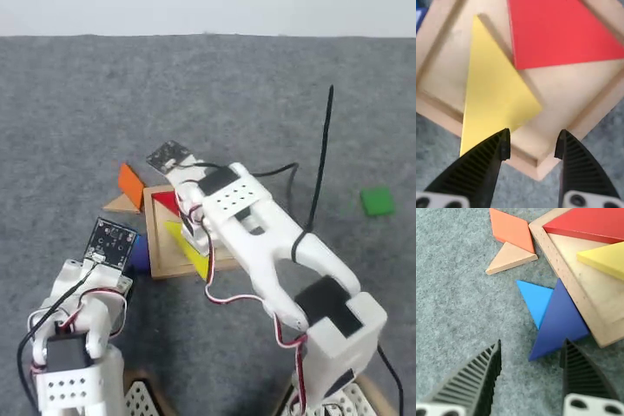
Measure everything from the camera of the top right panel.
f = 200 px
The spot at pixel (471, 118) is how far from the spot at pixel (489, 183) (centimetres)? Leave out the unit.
5.4
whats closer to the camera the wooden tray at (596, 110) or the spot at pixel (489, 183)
spot at pixel (489, 183)
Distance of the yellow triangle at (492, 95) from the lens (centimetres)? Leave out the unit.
13.5
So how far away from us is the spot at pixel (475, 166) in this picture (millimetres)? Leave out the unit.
96
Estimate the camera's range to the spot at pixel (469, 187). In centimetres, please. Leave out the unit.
8.5
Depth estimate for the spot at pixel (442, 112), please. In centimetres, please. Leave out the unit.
14.3
